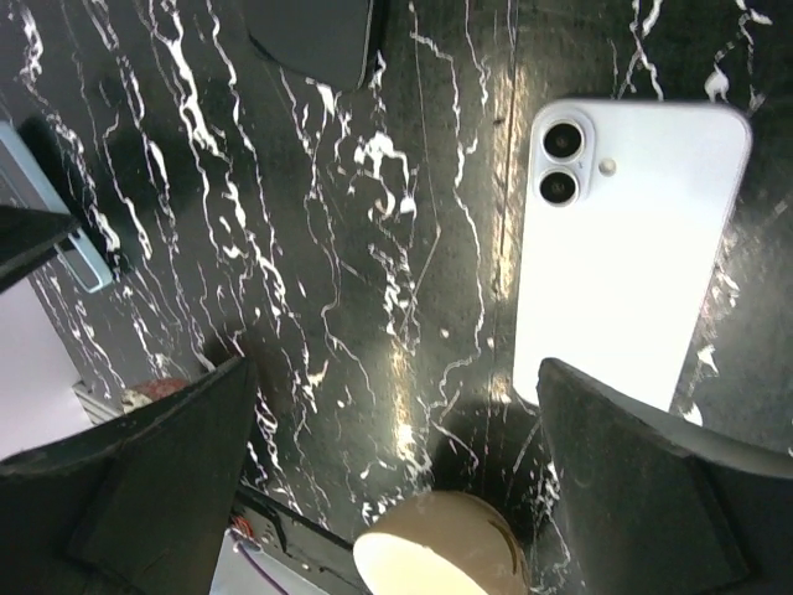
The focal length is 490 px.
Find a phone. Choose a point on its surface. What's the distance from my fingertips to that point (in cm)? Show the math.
Where the fingertips would meet: at (395, 366), depth ≈ 14.9 cm
Phone: at (635, 180), depth ≈ 17.1 cm
Forward = object depth − fingertip depth = 17.1 − 14.9 = 2.2 cm
Right of the fingertips ≈ 8.4 cm
Down from the fingertips ≈ -6.3 cm
Total distance = √(forward² + right² + down²) = √(2.2² + 8.4² + (-6.3)²) = 10.7 cm
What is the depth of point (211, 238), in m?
0.339
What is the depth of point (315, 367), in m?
0.351
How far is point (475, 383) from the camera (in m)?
0.275
